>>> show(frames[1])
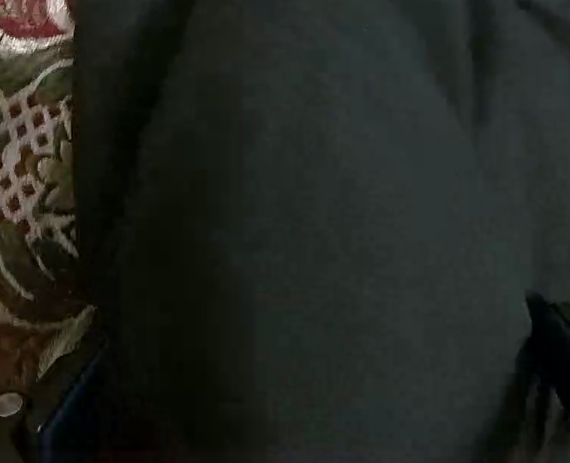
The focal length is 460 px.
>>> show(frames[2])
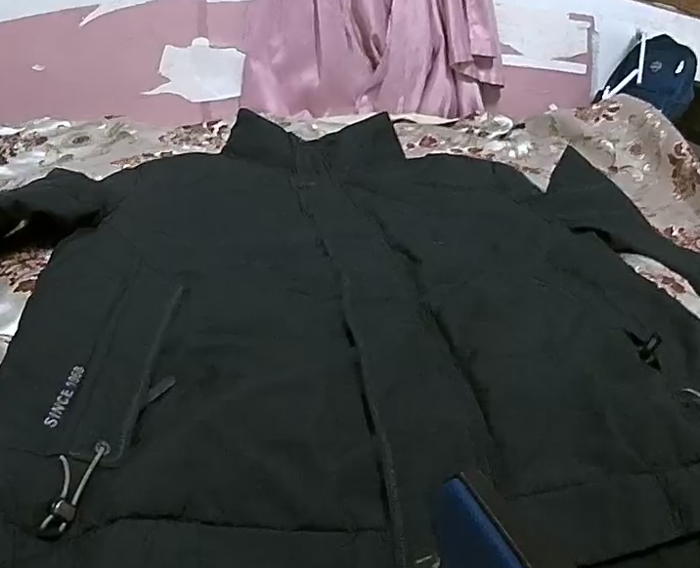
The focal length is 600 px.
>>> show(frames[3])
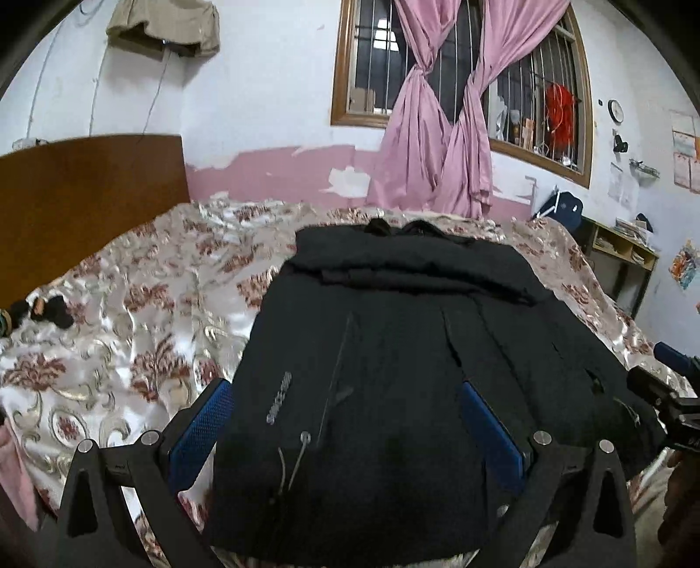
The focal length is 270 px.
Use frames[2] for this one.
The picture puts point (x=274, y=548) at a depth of twenty-four centimetres.
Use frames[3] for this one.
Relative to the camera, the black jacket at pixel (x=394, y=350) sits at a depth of twenty-eight centimetres.
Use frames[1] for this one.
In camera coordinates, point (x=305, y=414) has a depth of seven centimetres.
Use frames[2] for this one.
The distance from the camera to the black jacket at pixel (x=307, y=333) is thirty-eight centimetres.
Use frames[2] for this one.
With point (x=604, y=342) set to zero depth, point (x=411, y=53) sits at one hundred nine centimetres.
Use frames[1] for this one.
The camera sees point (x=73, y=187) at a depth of ten centimetres.
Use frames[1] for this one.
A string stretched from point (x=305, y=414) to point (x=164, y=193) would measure five centimetres.
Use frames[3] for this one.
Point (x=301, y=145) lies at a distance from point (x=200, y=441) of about one hundred forty-six centimetres.
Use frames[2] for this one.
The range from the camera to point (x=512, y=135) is one hundred forty-three centimetres.
